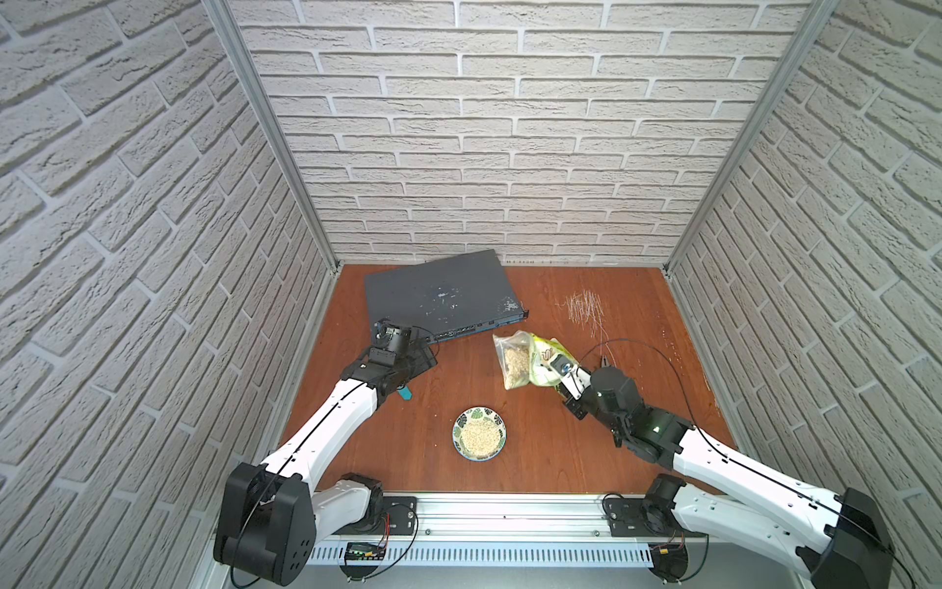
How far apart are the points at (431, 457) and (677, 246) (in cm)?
101.5
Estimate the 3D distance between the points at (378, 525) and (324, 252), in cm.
83.6
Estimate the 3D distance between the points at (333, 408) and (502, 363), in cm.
35.4
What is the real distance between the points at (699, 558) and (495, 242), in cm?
95.2
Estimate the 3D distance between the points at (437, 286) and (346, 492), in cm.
63.4
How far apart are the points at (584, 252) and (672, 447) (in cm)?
80.3
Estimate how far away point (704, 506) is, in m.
0.60
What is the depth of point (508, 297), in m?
1.09
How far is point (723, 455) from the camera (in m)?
0.51
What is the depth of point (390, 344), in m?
0.67
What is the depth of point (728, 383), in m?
0.98
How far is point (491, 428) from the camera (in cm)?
83.5
